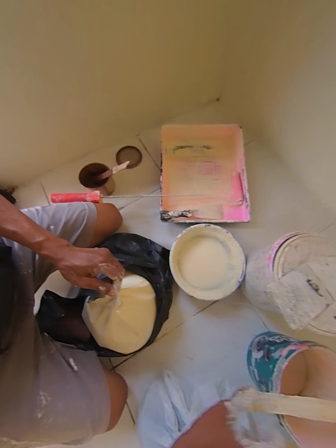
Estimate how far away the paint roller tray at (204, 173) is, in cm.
62.5
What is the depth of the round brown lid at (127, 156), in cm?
68.9
